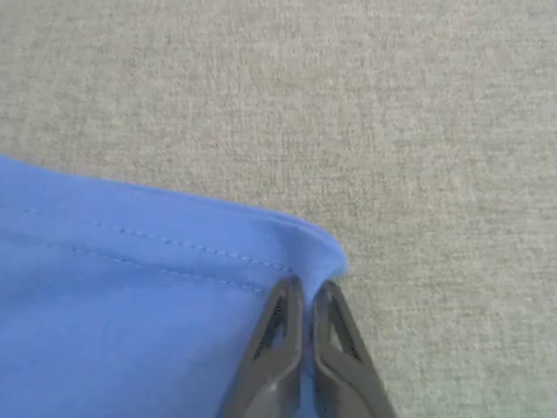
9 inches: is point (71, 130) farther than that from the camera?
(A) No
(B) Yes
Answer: (A)
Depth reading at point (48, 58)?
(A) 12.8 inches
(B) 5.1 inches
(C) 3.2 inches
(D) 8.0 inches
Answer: (B)
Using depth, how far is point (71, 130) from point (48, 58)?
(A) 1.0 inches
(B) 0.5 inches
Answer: (A)
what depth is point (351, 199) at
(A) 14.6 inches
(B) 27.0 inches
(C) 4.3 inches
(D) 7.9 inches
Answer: (C)
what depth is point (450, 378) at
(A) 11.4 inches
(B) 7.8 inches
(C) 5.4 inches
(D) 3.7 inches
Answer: (D)
